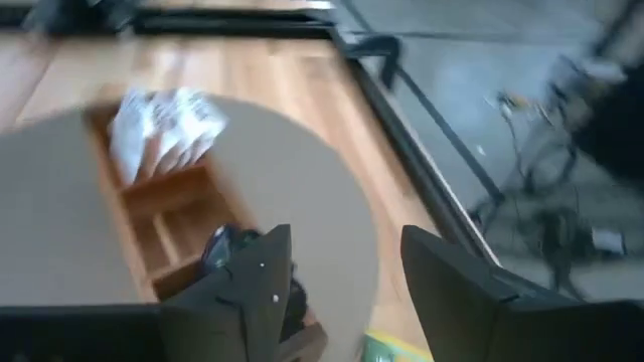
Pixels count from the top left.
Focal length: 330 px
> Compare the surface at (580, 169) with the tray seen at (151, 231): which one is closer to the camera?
tray seen at (151, 231)
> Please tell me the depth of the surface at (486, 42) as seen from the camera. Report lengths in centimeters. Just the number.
299.3
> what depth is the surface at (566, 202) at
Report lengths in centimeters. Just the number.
95.9
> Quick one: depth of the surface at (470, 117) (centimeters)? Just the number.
206.4
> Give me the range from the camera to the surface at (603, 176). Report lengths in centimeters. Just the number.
180.1
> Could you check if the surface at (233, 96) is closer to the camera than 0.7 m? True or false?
True
